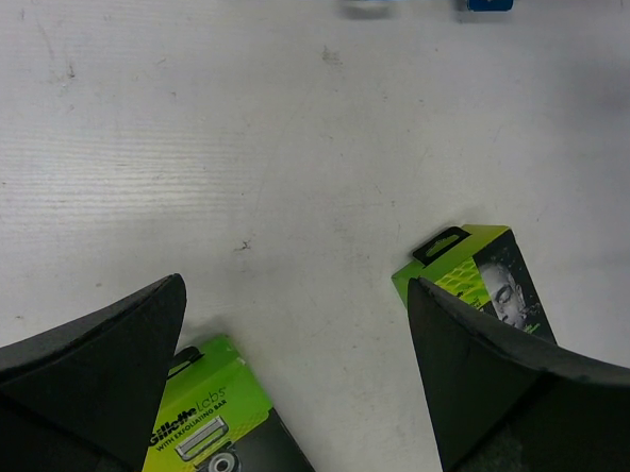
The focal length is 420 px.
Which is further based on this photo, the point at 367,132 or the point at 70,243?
the point at 367,132

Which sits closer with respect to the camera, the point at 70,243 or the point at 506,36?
the point at 70,243

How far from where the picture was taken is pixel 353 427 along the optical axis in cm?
37.1

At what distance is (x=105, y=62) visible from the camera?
0.938 ft

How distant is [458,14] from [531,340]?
1.257ft

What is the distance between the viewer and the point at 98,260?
11.48 inches

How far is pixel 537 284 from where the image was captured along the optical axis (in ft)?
1.443

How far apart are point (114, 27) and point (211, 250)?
17.0cm

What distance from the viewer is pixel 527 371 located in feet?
0.226

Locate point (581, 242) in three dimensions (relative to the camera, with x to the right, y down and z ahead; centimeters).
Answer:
(29.4, 0.8, 46.0)

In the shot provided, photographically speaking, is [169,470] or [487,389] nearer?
[487,389]

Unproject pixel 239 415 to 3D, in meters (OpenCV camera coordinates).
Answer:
(-0.050, 0.120, 0.280)

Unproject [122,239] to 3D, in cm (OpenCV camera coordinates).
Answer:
(-13.7, 0.3, 29.6)

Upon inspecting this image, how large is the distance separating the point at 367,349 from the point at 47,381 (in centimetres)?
32.4

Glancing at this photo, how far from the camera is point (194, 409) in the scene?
0.882 feet

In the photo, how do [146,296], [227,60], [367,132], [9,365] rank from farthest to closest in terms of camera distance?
[367,132], [227,60], [146,296], [9,365]

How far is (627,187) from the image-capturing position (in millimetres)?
481

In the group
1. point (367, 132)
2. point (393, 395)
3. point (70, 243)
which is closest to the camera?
point (70, 243)

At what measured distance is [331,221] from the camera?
353mm

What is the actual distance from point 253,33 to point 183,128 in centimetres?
9.2

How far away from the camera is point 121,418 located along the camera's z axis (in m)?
0.100

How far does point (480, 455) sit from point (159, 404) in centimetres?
8.7

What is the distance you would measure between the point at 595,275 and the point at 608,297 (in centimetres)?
3.5
